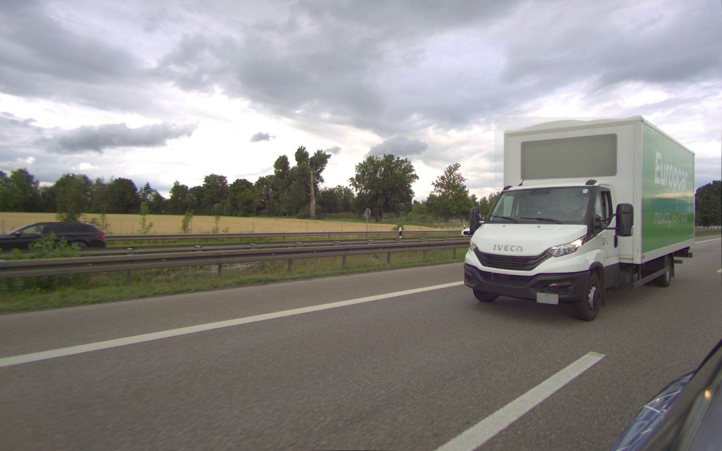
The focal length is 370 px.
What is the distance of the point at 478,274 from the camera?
6735mm

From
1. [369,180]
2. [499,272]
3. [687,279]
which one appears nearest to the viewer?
[499,272]

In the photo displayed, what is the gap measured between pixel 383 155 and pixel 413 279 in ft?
230

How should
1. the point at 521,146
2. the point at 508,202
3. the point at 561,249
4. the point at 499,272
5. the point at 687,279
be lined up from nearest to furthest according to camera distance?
1. the point at 561,249
2. the point at 499,272
3. the point at 508,202
4. the point at 521,146
5. the point at 687,279

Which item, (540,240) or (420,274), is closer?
(540,240)

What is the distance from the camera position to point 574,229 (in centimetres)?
580

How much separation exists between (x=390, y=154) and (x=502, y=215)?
2801 inches

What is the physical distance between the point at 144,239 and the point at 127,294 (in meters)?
18.9

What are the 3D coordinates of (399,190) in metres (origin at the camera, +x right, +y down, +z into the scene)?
(8.48, -5.81, 73.67)

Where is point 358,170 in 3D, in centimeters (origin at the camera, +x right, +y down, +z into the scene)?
(40, -1037, 7921)

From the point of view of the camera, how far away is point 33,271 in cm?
675

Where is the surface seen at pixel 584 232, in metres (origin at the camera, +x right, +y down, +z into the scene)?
(3.53, 0.16, 5.78)

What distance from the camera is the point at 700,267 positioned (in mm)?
12569

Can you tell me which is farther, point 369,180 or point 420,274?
point 369,180

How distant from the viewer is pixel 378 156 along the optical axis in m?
78.7

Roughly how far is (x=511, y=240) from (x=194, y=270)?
10.1m

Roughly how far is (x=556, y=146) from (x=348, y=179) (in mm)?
71946

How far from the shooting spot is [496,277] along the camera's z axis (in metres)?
6.30

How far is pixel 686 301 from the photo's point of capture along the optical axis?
7057mm

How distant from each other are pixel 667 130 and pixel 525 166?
2.76 metres

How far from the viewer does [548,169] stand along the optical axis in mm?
7938

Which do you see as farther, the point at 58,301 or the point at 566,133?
the point at 566,133

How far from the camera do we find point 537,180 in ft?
26.6
